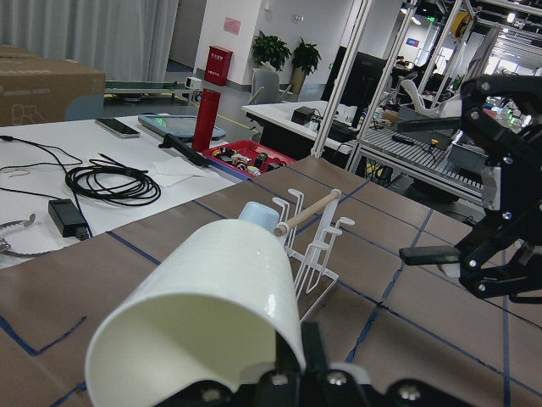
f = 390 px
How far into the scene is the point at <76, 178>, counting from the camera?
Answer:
995 mm
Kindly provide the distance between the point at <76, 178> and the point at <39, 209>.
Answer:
163 mm
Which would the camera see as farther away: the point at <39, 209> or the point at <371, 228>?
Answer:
the point at <371, 228>
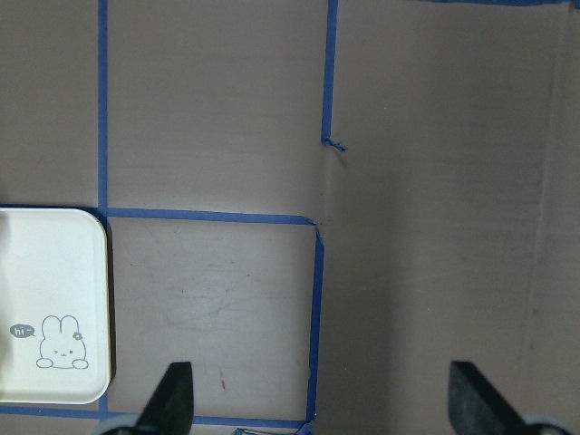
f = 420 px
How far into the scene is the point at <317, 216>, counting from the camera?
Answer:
462 mm
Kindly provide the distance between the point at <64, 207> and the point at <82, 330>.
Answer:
141 mm
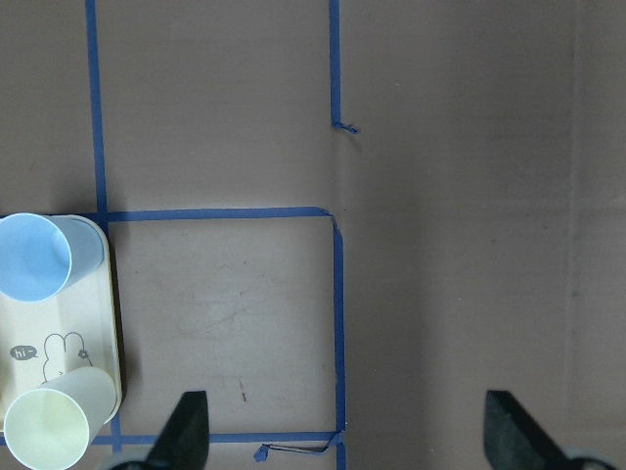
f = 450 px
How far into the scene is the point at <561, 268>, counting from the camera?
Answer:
469 mm
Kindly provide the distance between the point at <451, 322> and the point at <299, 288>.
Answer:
162 mm
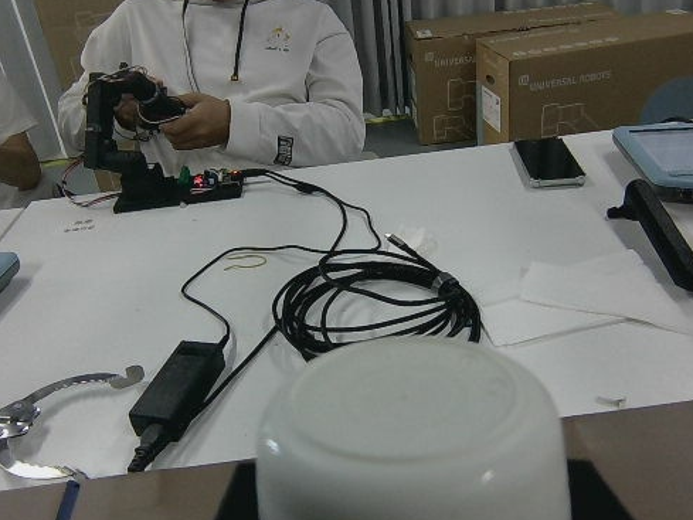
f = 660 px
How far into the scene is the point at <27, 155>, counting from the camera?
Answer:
1414 mm
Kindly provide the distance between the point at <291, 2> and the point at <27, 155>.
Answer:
644 mm
